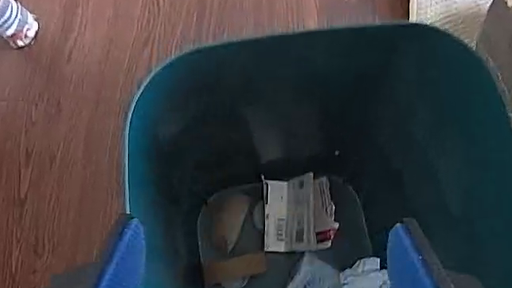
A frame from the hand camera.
**Question:** Before the grasp: does the white printed wrapper at <298, 222> fit within a 12 cm grip aperture?
**Answer:** Yes.

**Question:** closer one? the white printed wrapper at <298, 222> / the teal trash bin at <466, 147>
**Answer:** teal trash bin

**Question:** Need depth of the tan scrap at <228, 218> from the camera. In cm, please. Round it. Just the number.
**Answer:** 50

